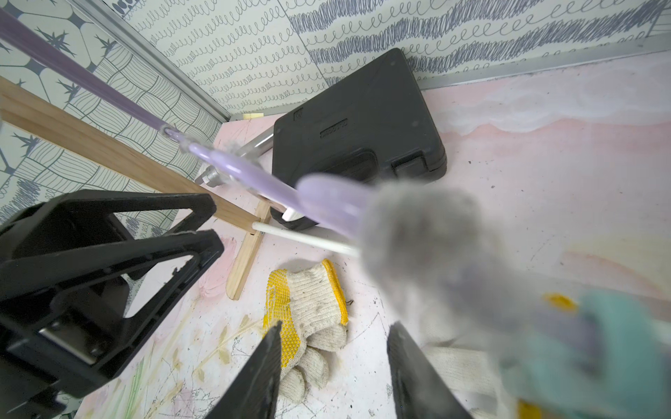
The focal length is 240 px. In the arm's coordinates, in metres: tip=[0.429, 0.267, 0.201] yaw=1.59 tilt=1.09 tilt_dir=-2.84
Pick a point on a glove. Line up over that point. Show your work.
Glove: at (304, 295)
Going straight down, the gripper lands at: (419, 352)
Error right in the image: about -0.126 m
Error up in the image: about 0.056 m
Image right, in the arm's axes = (cos(yaw), sin(yaw)) = (cos(1.59), sin(1.59)) = (-0.019, 1.000)
Image up, in the arm's axes = (-sin(yaw), cos(yaw)) = (-1.000, -0.019)
Move = error right * image right + error up * image up = -0.126 * (-0.019, 1.000) + 0.056 * (-1.000, -0.019) = (-0.054, -0.127) m
Target = tip + move = (0.429, 0.267) + (-0.054, -0.127) = (0.375, 0.140) m
Length of the move = sqrt((-0.054)^2 + (-0.127)^2) = 0.138 m
Lined up already (within 0.02 m)? 0.138 >= 0.02, so no
